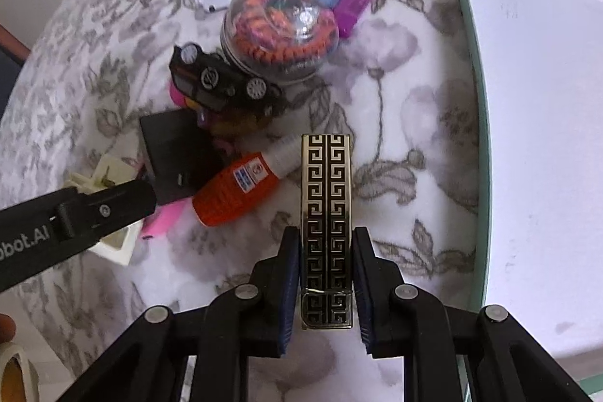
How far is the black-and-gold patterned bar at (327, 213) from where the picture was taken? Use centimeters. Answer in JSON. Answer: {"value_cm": 11.3}
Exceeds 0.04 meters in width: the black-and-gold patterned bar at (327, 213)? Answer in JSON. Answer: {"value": false}
